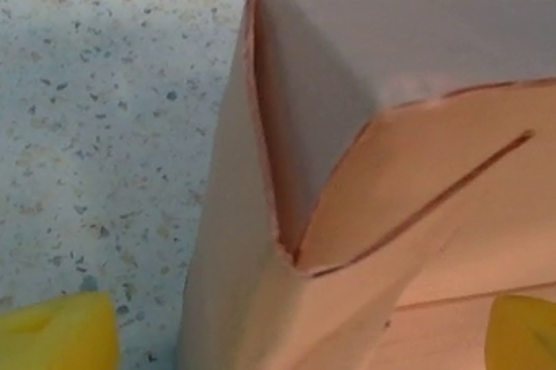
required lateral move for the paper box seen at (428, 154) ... right
